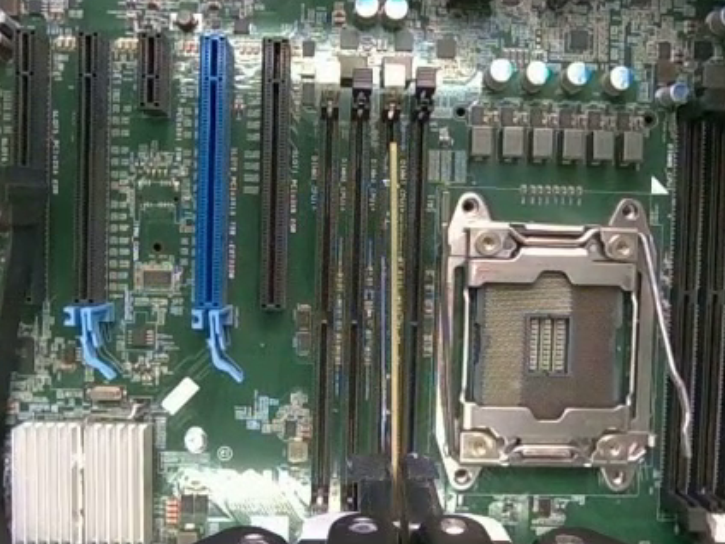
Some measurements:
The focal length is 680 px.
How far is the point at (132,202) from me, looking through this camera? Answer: 22.9 cm
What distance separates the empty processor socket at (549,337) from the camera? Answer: 23.5 cm
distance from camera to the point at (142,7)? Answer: 22.7 cm
